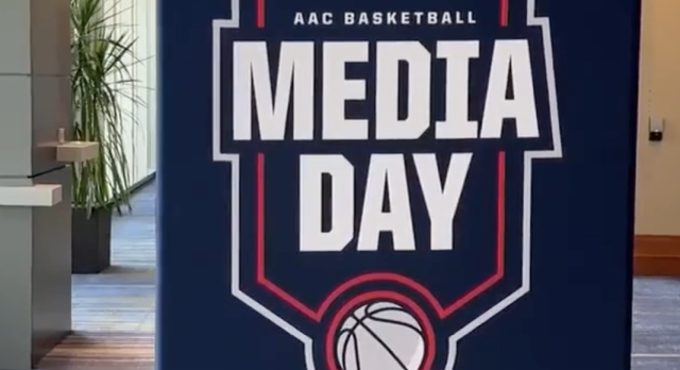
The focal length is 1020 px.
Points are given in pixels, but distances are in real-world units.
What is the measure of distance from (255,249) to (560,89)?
405 millimetres

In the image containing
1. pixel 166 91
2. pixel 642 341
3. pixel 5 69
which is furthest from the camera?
pixel 642 341

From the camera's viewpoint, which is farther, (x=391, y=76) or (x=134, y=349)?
(x=134, y=349)

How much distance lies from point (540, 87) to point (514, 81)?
31 mm

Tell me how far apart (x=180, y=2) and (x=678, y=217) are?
20.8 feet

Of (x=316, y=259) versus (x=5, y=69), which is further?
(x=5, y=69)

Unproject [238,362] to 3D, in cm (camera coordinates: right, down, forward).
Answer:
(-12, 21, 124)

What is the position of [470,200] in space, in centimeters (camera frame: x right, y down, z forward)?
(15, 2, 121)

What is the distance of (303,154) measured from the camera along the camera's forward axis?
119cm

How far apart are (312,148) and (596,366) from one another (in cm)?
44

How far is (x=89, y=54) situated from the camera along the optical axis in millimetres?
6473

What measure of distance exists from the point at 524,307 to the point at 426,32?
13.8 inches

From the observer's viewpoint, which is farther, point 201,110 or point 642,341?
point 642,341

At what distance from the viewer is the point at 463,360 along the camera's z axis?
1.24 m

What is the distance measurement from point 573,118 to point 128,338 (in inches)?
165

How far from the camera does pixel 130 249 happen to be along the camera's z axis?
7.87 meters

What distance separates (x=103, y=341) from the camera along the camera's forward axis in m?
5.02

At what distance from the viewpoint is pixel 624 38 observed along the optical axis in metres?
1.20

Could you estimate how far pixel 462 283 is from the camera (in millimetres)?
1222

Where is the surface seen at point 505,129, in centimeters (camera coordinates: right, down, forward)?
(19, -7, 120)

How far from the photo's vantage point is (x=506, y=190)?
1210 millimetres

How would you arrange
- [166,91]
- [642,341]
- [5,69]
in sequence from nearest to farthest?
[166,91]
[5,69]
[642,341]

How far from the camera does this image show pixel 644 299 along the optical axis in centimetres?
620
